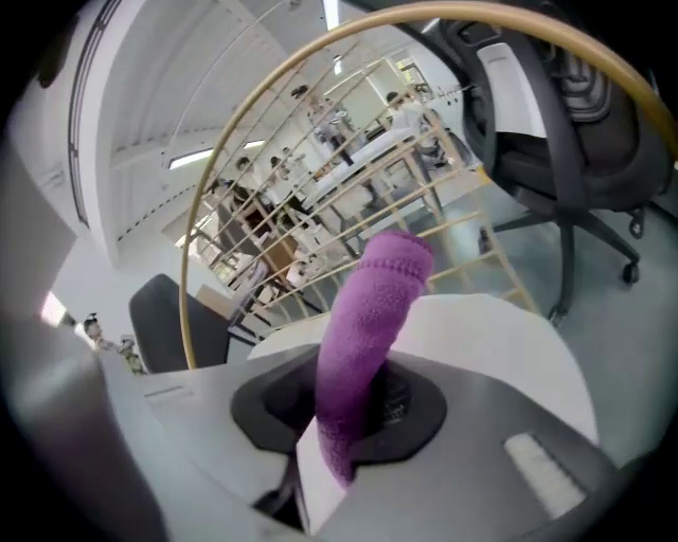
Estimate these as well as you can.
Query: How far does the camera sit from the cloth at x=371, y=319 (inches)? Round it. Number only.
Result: 3
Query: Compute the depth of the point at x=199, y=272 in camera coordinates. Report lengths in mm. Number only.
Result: 2806
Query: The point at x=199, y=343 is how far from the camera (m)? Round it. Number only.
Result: 0.45
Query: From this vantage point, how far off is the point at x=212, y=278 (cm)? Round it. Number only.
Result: 300
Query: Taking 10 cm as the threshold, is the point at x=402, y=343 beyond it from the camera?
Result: Yes
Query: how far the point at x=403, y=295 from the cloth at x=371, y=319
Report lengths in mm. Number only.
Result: 18
